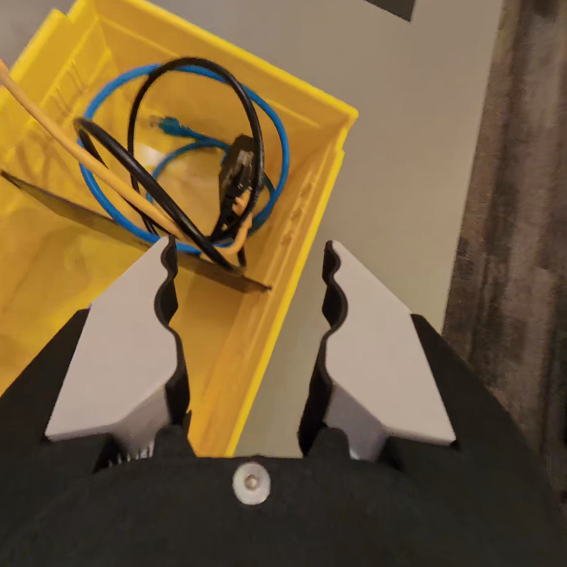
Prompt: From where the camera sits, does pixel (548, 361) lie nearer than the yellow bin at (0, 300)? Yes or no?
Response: no

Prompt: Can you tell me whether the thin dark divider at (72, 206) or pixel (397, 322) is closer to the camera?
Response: Going with pixel (397, 322).

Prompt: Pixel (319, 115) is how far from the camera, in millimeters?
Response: That's 237 mm.

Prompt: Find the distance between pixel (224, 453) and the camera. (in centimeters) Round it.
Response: It's about 18 cm away.

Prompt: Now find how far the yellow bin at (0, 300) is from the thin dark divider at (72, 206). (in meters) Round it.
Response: I get 0.11 m.

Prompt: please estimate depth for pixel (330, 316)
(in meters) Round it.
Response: Estimated at 0.11 m.

